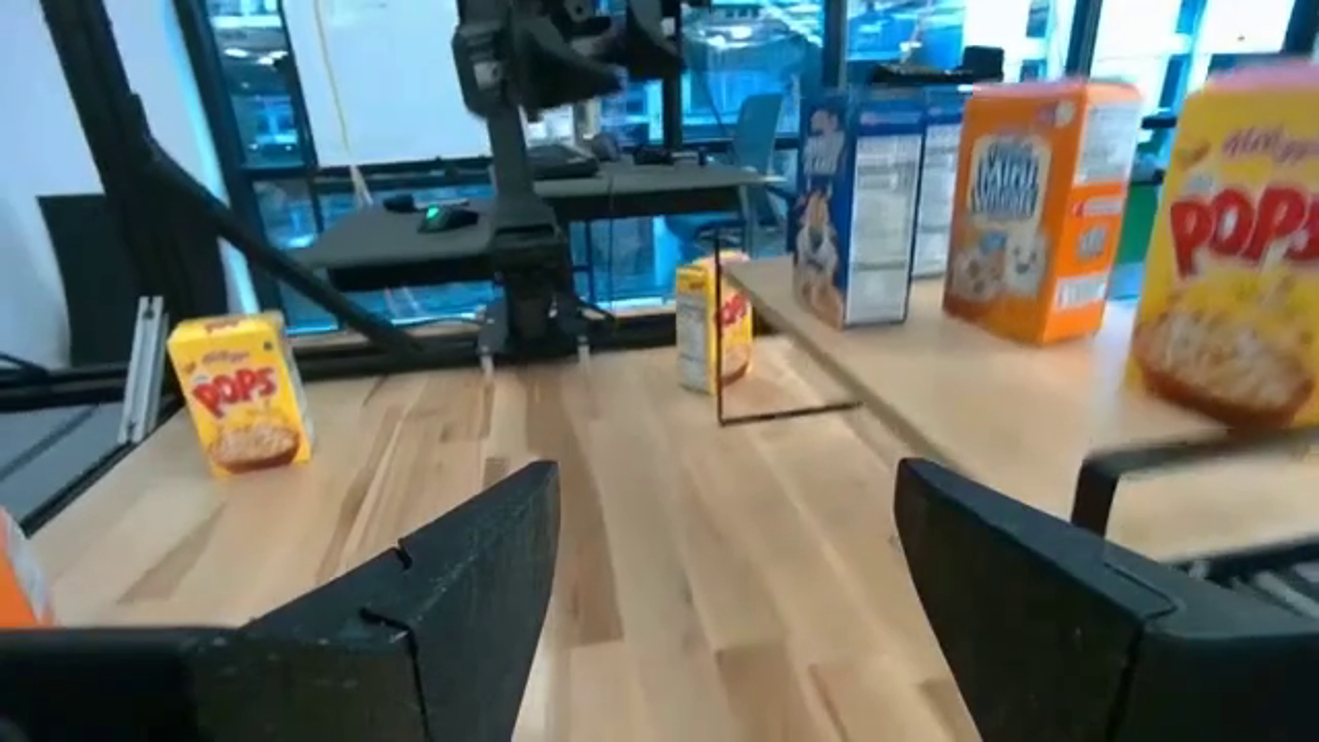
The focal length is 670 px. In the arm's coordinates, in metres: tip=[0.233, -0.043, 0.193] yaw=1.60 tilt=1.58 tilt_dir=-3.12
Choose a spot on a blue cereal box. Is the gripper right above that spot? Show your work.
Blue cereal box: at (862, 124)
Where the gripper would land: below the picture
Offset right in the picture: about 0.086 m
Offset up in the picture: about 0.258 m
Picture right, in the arm's axes = (cos(yaw), sin(yaw)) = (cos(1.60), sin(1.60)) = (-0.029, 1.000)
Picture up, in the arm's axes = (-sin(yaw), cos(yaw)) = (-1.000, -0.029)
Move = offset right * picture right + offset up * picture up = 0.086 * (-0.029, 1.000) + 0.258 * (-1.000, -0.029) = (-0.260, 0.079) m
New position = tip + move = (0.233, -0.043) + (-0.260, 0.079) = (-0.027, 0.036) m
Length of the move = sqrt((-0.260)^2 + 0.079^2) = 0.272 m
Lined up (within 0.02 m)? 0.272 >= 0.02, so no
